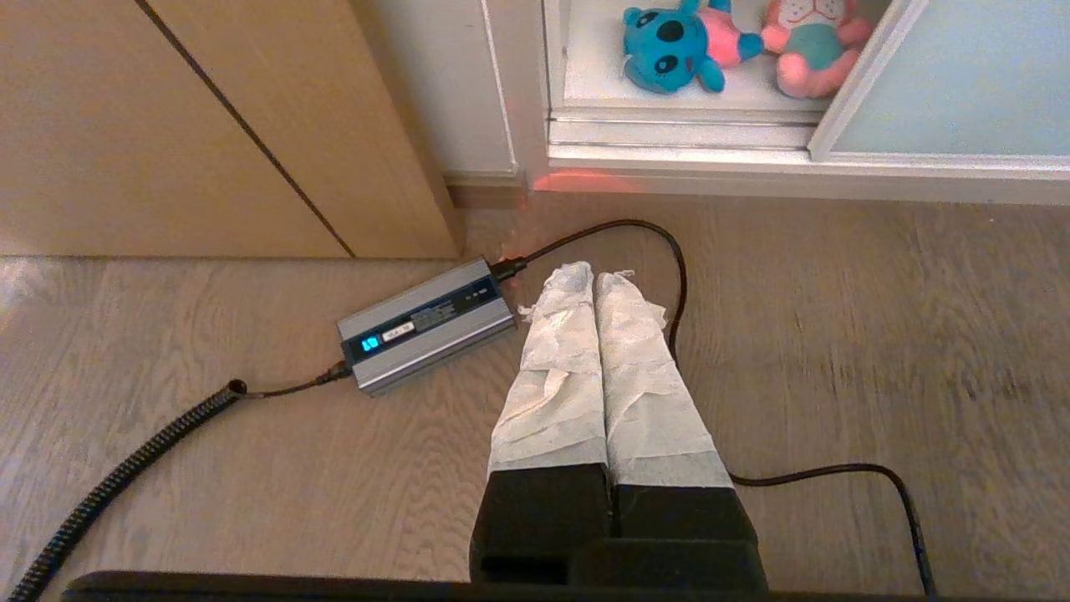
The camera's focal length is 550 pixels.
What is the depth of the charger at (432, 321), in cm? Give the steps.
Physical size ≈ 23.0 cm
Opposite edges: (344, 362), (499, 290)
Size in pixels = √((499 − 344)² + (362 − 290)²) = 171 px
Distance from the camera = focal length × physical size ÷ size in pixels = 550 × 23.0 ÷ 171 = 74.0 cm
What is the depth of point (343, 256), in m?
0.823
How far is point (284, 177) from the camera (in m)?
0.636
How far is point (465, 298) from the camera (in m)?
0.760
